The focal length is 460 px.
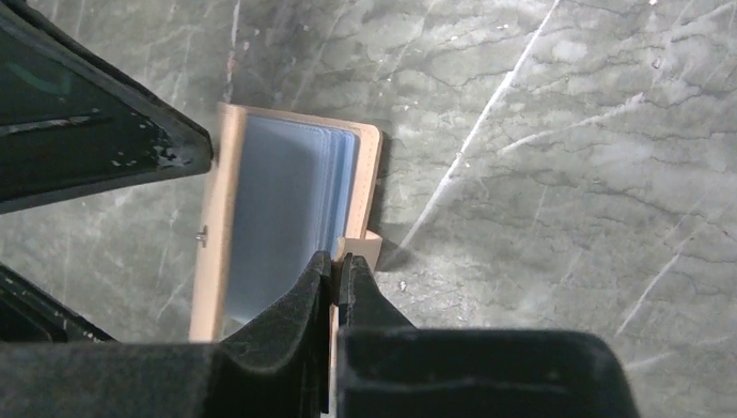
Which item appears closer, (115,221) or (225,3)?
(225,3)

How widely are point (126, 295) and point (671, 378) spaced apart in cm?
28.7

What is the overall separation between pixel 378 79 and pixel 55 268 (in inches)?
11.48

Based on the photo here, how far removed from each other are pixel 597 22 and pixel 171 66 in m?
0.21

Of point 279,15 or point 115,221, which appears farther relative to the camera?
point 115,221

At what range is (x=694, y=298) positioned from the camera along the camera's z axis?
0.463 feet

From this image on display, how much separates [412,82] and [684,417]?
0.14m

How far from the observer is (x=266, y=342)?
78 millimetres

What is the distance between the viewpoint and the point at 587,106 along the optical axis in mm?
150

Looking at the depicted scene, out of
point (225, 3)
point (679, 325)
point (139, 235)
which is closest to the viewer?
point (679, 325)

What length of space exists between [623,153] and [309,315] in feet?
0.37

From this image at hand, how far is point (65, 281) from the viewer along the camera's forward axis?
0.33 metres

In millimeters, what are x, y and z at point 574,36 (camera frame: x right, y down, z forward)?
(67, -56, 150)

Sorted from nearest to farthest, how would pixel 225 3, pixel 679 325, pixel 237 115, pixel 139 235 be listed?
1. pixel 679 325
2. pixel 237 115
3. pixel 225 3
4. pixel 139 235

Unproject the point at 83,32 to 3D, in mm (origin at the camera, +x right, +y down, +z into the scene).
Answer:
(-180, -111, 286)

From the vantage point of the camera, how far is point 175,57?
24.5 cm

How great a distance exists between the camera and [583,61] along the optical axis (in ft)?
0.49

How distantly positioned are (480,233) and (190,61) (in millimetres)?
173

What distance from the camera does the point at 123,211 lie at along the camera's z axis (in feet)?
0.93

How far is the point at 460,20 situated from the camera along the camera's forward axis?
0.17 m

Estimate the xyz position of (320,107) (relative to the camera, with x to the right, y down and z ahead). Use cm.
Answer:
(-2.1, -4.4, 20.2)

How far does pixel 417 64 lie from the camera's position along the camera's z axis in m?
0.18

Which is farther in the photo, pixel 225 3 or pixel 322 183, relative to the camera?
pixel 225 3
